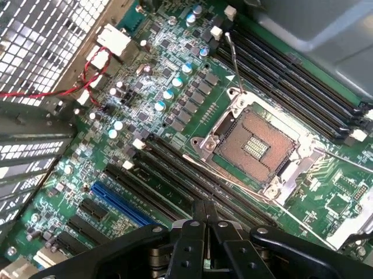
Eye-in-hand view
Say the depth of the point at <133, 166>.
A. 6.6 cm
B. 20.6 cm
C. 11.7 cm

B.

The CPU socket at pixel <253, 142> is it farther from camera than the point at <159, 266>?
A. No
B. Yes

B.

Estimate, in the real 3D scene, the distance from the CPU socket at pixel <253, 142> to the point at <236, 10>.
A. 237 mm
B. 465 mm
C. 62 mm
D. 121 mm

D.

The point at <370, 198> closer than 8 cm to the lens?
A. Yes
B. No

B.

